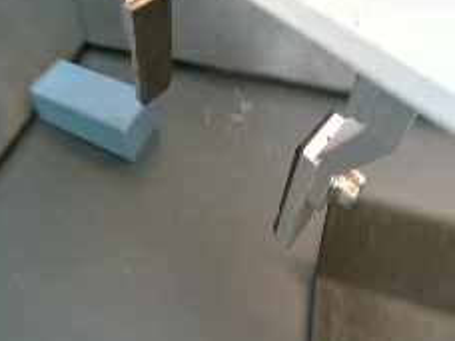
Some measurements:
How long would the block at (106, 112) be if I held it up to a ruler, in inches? 4.2in
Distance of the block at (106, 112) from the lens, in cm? 24.5cm
